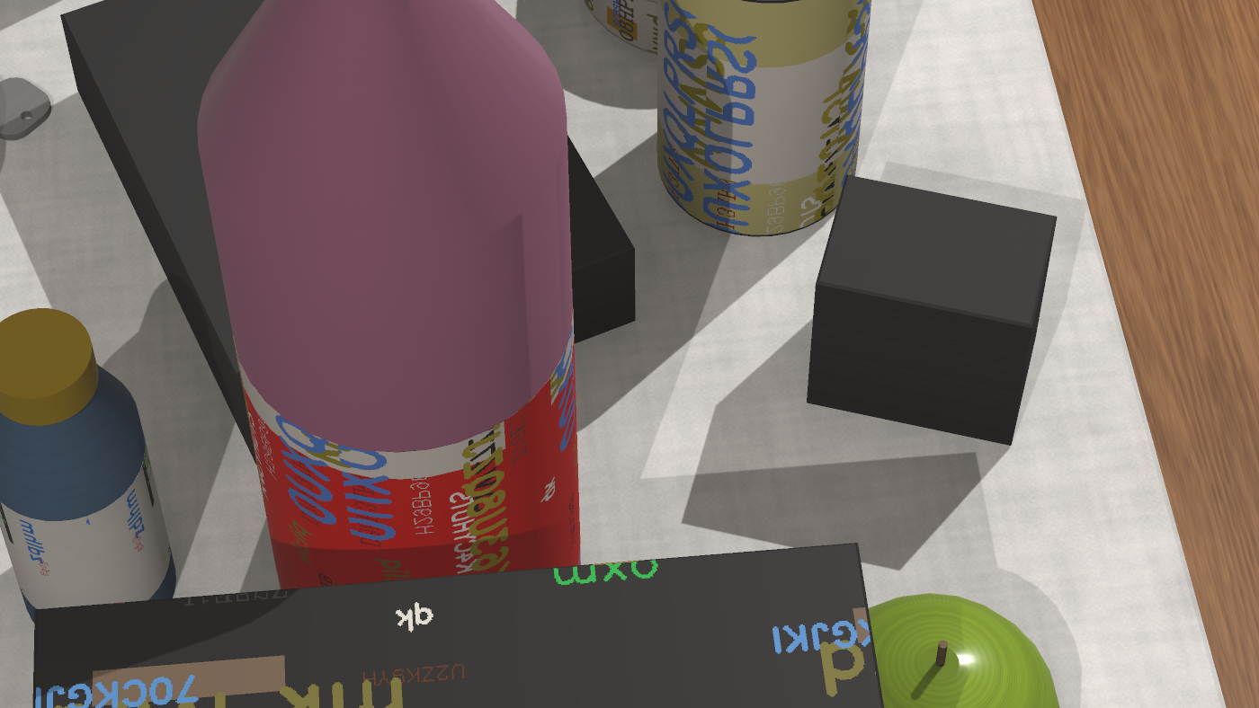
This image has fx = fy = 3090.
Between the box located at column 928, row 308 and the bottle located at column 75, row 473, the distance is 25 centimeters.
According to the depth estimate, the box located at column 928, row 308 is 91 centimeters from the camera.
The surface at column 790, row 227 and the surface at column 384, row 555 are 24 centimeters apart.
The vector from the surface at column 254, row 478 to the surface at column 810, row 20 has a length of 22 centimeters.
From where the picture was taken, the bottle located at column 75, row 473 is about 85 centimeters away.
